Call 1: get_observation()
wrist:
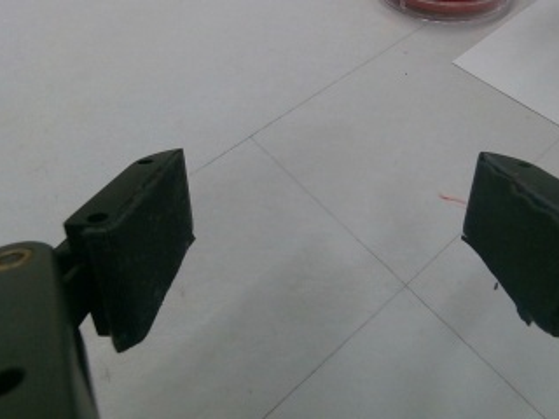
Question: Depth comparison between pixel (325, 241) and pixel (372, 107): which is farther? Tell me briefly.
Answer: Looks like pixel (372, 107).

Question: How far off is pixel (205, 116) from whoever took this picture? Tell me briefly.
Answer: 0.180m or so.

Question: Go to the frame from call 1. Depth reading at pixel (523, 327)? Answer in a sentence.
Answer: It's about 0.117m away.

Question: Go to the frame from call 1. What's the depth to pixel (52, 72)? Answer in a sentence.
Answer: It's roughly 0.207m from the lens.

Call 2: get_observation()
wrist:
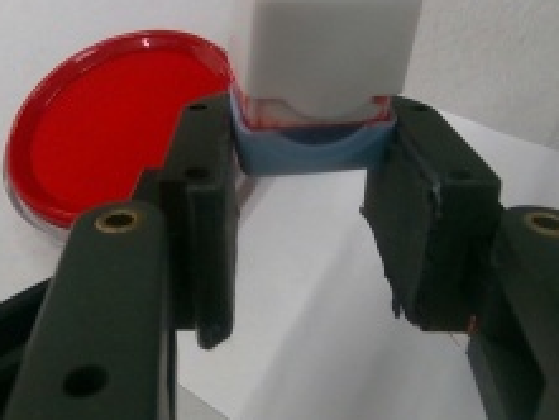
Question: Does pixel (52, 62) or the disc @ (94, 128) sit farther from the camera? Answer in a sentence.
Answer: Pixel (52, 62) is farther.

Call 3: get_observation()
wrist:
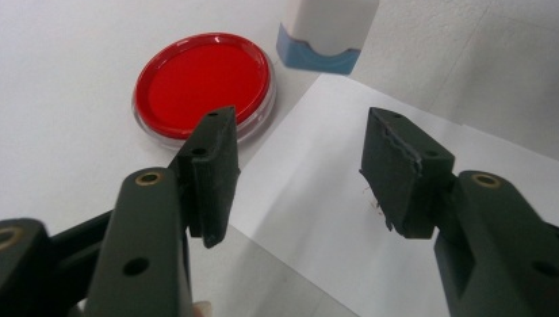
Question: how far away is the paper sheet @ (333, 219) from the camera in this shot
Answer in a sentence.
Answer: It's about 0.130m away.

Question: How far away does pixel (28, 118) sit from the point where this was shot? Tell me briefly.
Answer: Roughly 0.180m from the viewpoint.

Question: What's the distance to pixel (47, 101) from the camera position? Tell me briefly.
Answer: About 0.187m.

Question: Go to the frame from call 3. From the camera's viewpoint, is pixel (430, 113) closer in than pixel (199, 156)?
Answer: No.

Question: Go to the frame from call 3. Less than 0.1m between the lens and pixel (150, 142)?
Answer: No.

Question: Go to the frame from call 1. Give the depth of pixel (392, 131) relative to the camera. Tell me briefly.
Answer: Around 0.165m.

